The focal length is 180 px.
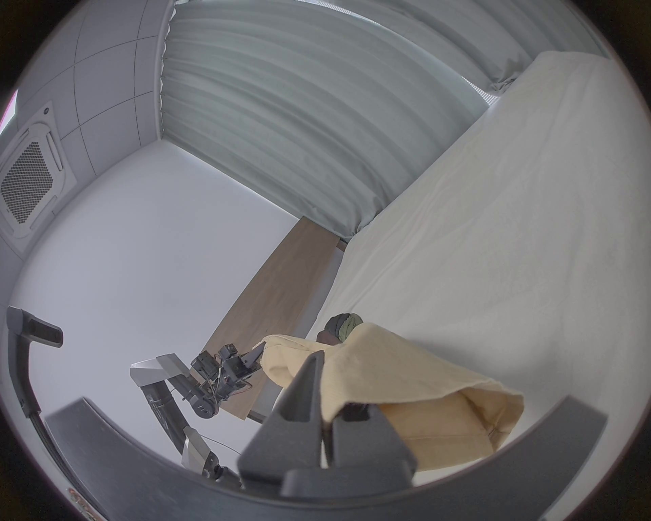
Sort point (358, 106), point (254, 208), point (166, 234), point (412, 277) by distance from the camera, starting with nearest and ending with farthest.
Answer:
point (412, 277), point (358, 106), point (166, 234), point (254, 208)

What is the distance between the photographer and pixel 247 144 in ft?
3.896

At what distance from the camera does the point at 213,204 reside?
4.272 feet

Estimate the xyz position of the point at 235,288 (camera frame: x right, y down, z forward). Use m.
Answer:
(-0.602, 0.179, 1.091)

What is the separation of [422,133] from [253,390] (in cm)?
170.3

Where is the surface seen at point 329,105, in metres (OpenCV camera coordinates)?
(0.027, -0.918, 0.830)

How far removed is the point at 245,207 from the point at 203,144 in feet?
2.576

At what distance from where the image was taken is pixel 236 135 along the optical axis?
1.141 metres

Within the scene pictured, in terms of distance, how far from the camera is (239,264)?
1.180 meters

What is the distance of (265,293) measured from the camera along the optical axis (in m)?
1.094

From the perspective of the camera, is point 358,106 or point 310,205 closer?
point 358,106

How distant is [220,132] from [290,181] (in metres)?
0.771

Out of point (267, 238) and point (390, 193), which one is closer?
point (390, 193)

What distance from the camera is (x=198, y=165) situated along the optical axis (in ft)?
4.627

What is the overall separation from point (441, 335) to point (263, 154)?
1537mm

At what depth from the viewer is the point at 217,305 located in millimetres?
991

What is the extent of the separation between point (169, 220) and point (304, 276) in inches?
46.35

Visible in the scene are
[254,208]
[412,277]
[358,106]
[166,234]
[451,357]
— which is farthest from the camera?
[254,208]

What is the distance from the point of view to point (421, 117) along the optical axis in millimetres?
712

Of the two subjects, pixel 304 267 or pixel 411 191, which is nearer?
pixel 411 191

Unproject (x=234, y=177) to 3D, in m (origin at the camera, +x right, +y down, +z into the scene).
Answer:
(-0.849, -0.782, 1.448)

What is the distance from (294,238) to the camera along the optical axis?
1384mm

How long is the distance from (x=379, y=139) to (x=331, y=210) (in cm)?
67.2
